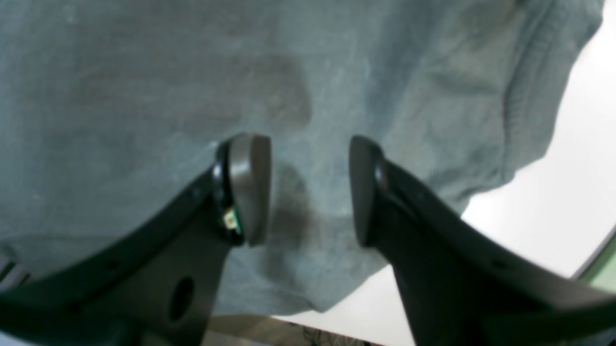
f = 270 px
[request] At what distance from the camera does point 329,206 appear?
[reply] About 15.3 cm.
[request] What's the z-distance of point 615,80 from the camera?
[reply] About 14.1 cm.
[request] Measure how far point 439,134 and point 198,120 are from each other.
[reply] About 12.8 cm.
[request] Distance of point 198,120 from the lens?
[reply] About 13.4 cm.
